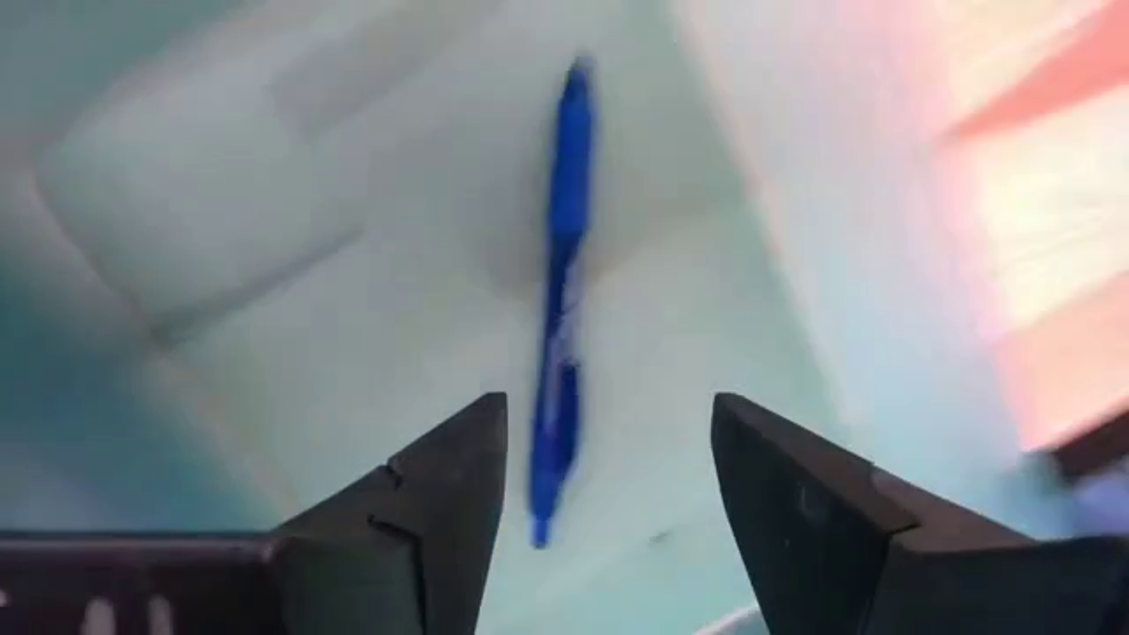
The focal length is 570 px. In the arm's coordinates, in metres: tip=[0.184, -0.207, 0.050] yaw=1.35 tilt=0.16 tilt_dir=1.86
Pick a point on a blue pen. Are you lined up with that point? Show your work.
Blue pen: at (563, 302)
Going straight down, the gripper lands at: (574, 332)
Gap right in the image ≈ -0.003 m
Gap up in the image ≈ 0.009 m
Image right, in the arm's axes = (cos(yaw), sin(yaw)) = (cos(1.35), sin(1.35)) = (0.219, 0.976)
Image up, in the arm's axes = (-sin(yaw), cos(yaw)) = (-0.976, 0.219)
Move = gap right × image right + gap up × image up = -0.003 × (0.219, 0.976) + 0.009 × (-0.976, 0.219) = (-0.009, -0.001) m
Goal = tip + move = (0.184, -0.207) + (-0.009, -0.001) = (0.175, -0.208) m
Distance to move = √((-0.009)² + (-0.001)²) = 0.009 m
Lined up (within 0.02 m)? 0.009 < 0.02, so yes
